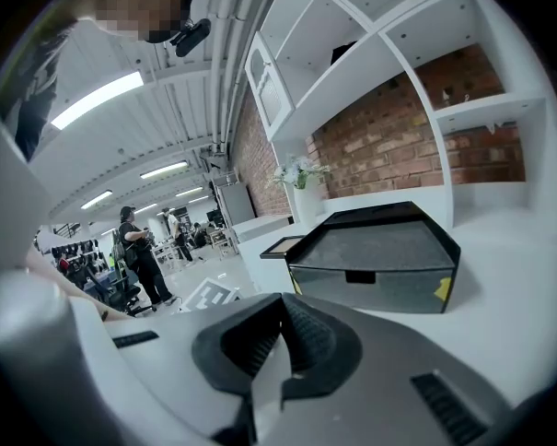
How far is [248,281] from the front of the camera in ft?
5.989

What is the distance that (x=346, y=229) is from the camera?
25.4 centimetres

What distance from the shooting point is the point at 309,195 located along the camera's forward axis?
0.573 metres

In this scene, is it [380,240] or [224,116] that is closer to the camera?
[380,240]

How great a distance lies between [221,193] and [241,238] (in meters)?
1.590

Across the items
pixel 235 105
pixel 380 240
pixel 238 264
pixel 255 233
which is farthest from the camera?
pixel 238 264

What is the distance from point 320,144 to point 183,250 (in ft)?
12.173

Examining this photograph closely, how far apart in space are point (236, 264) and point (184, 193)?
2991 millimetres

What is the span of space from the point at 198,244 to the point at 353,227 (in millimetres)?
4438

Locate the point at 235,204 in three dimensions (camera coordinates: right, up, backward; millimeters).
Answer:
(-819, 359, -2559)

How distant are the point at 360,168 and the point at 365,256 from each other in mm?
632

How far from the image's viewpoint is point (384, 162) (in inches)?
19.32

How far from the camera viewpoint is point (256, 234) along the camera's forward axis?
123.1 cm

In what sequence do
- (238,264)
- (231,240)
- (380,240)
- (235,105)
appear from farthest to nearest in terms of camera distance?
(231,240) → (238,264) → (235,105) → (380,240)

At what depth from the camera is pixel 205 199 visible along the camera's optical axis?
13.103 feet

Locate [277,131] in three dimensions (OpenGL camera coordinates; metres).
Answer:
(-0.006, 0.456, -0.621)

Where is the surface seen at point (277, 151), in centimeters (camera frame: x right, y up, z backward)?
(-0.6, 40.2, -73.4)

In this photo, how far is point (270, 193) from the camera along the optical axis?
1.790m

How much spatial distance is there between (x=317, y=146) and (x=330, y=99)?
0.388 metres

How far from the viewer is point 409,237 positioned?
0.150 m

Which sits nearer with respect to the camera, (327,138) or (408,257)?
(408,257)

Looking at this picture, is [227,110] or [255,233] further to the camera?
[227,110]

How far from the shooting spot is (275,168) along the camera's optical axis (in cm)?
142.0
